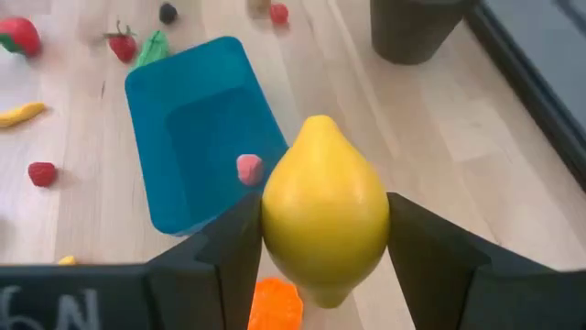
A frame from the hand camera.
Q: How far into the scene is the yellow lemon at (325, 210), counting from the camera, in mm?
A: Around 88 millimeters.
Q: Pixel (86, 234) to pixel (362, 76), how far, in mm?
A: Around 357 millimeters.
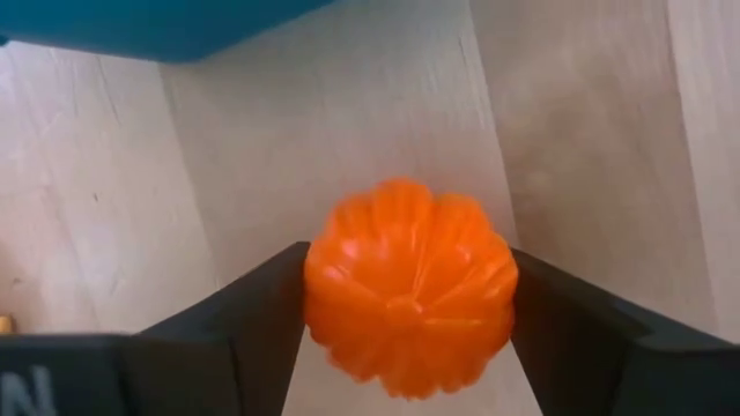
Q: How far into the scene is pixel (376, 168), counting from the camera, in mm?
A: Around 111 millimeters.
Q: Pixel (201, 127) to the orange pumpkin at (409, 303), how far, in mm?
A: Around 83 millimeters.
